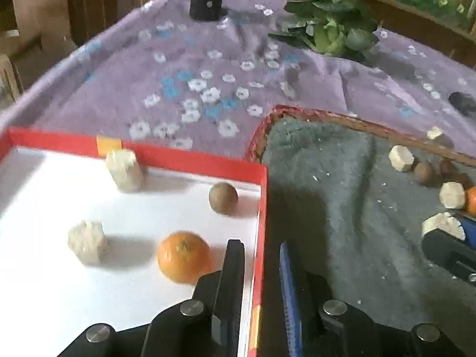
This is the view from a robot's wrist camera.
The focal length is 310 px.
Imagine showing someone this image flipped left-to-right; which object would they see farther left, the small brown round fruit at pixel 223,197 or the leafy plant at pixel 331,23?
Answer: the leafy plant
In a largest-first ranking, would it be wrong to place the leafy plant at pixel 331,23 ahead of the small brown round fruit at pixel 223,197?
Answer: no
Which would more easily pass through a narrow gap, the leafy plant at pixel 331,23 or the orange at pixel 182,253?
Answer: the orange
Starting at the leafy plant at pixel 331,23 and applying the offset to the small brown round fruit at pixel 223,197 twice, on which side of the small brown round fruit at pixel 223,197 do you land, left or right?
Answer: left
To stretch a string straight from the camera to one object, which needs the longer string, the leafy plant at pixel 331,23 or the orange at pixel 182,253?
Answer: the leafy plant
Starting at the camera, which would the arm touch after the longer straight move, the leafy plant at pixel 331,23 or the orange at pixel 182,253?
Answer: the leafy plant
